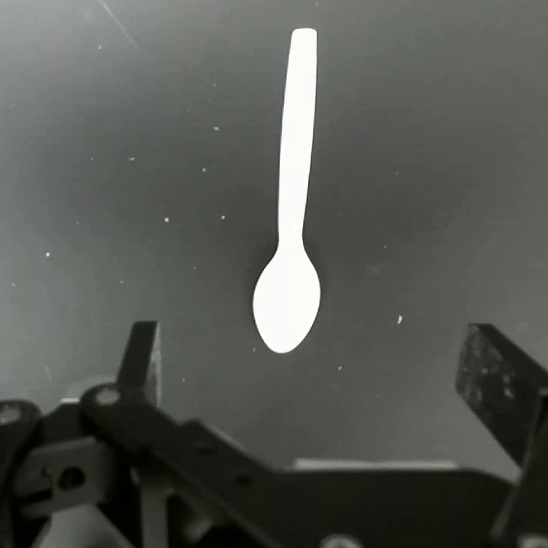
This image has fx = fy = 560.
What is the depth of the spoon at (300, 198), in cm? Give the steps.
True size: about 12.3 cm
Opposite edges: (278, 352), (316, 94)
Size in pixels = sqrt((316 - 278)^2 + (352 - 94)^2) = 261 px
Depth = focal length * true size / size in pixels = 560 * 12.3 / 261 = 26.4 cm
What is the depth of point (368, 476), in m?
0.095
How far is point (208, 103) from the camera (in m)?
0.239
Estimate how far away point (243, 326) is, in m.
0.275
